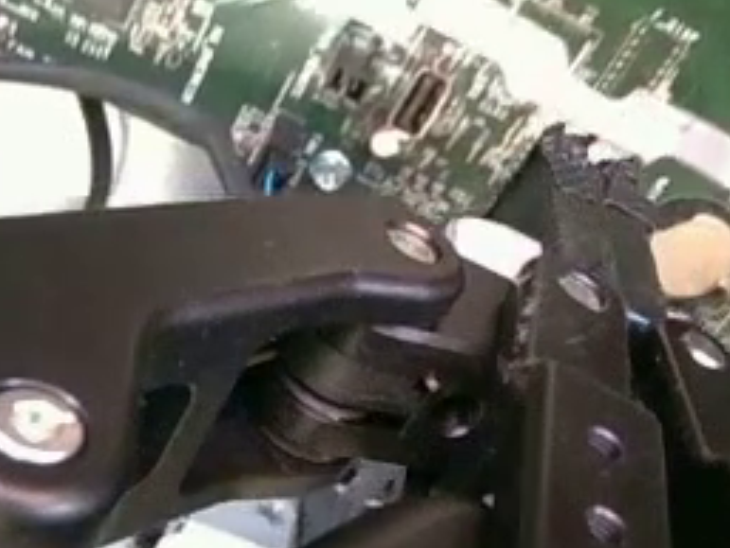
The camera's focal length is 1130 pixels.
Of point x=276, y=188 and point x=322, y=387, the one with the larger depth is point x=276, y=188.
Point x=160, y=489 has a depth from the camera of 98 millimeters.
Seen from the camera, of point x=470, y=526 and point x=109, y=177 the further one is point x=109, y=177.
